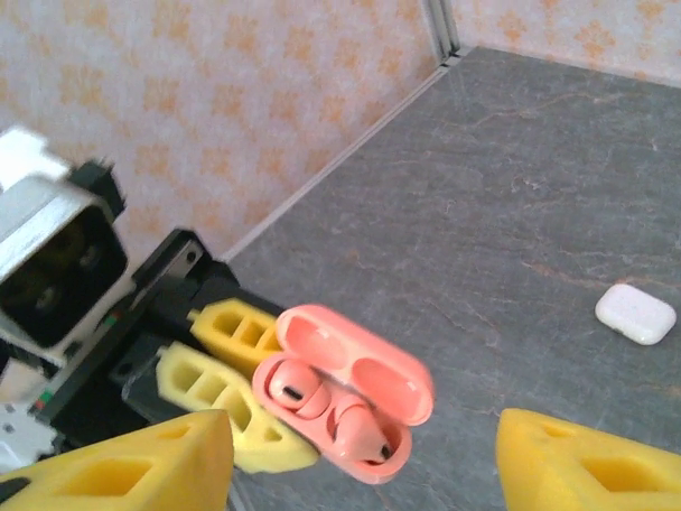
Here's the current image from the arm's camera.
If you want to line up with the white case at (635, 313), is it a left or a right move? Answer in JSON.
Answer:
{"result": "right"}
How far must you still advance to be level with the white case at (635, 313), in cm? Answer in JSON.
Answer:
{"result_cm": 26.5}
